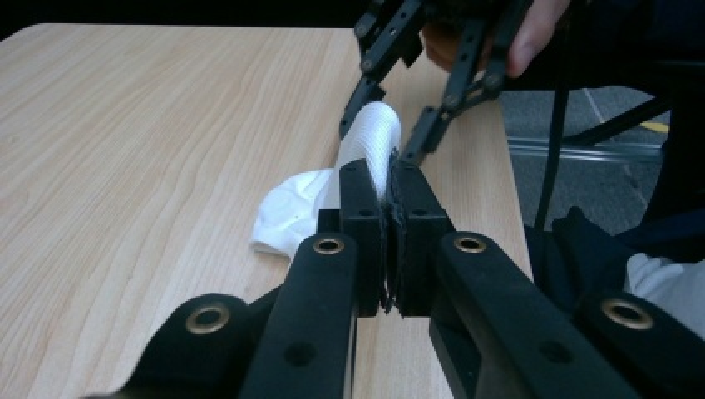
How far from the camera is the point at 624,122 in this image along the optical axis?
1101 mm

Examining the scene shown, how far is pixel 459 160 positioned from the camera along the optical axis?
10.55 inches

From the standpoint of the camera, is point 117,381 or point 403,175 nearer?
point 403,175

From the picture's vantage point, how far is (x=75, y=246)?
230mm

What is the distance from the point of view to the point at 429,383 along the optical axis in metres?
0.168

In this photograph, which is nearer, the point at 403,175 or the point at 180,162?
the point at 403,175

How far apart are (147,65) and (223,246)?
280mm

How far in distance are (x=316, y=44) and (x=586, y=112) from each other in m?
1.337

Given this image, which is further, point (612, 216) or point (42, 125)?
point (612, 216)

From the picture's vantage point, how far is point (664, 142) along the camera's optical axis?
1.220m

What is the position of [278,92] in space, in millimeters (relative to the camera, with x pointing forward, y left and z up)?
(341, 69, 101)

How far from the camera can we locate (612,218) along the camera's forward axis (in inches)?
40.70

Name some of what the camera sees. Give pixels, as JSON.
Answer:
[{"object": "sock", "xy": [371, 138]}]

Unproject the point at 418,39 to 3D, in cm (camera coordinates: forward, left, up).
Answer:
(22.3, -4.2, 9.9)

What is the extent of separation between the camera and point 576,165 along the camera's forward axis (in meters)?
1.178

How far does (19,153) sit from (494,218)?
377 millimetres

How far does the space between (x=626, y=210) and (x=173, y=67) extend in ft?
3.980

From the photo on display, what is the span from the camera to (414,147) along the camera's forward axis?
0.655 ft
